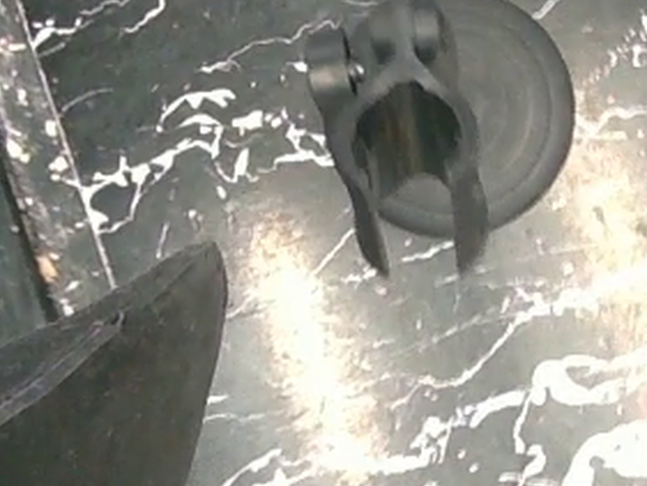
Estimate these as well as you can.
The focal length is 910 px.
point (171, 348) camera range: 12.8 cm
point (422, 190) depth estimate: 40.9 cm
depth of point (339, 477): 43.2 cm
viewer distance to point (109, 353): 10.6 cm
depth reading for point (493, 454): 41.8 cm
